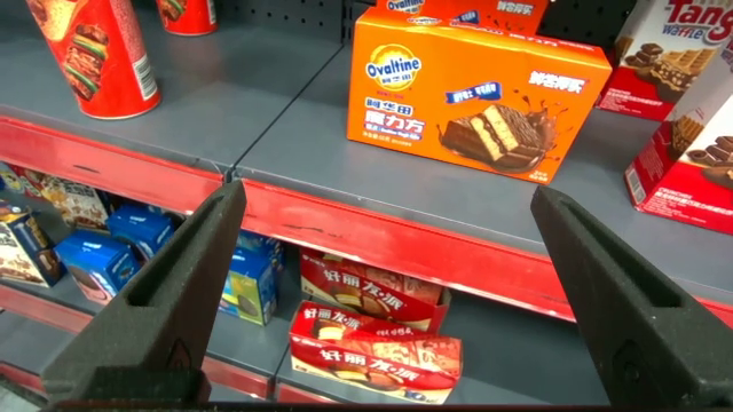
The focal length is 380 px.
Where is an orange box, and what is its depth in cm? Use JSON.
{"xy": [475, 93], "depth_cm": 28.4}
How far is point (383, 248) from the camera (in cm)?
29.0
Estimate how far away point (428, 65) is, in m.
0.277
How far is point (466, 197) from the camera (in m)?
0.303
